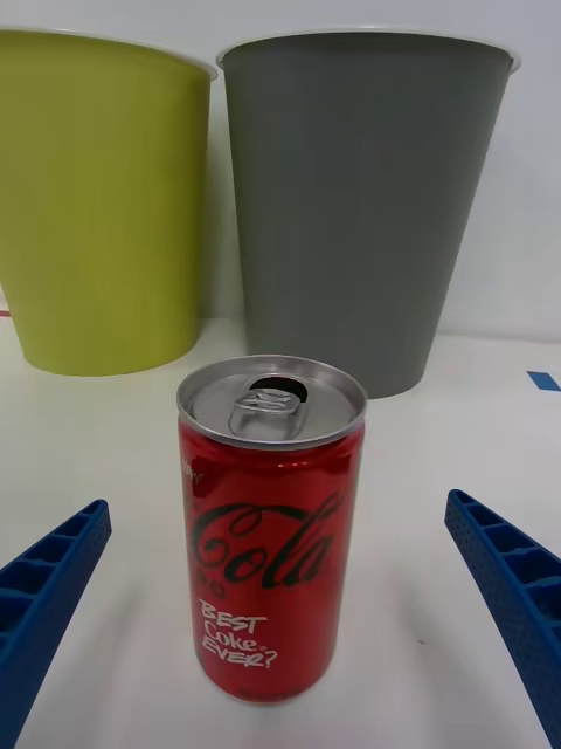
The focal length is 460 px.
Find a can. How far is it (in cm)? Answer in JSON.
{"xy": [272, 526], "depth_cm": 11.3}
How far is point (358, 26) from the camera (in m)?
0.393
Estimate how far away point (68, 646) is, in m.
0.166
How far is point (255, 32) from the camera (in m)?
0.405
